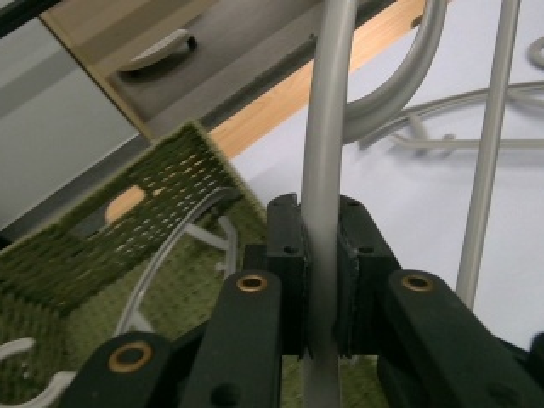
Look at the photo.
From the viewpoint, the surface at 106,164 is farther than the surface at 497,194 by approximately 3.7 feet.
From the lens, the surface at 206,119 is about 4.9 feet away.
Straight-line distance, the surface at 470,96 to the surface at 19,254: 1.6 feet.
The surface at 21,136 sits 4.1 feet from the camera.
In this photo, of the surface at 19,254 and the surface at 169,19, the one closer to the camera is the surface at 19,254.
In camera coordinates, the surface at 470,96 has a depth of 1.3 feet.
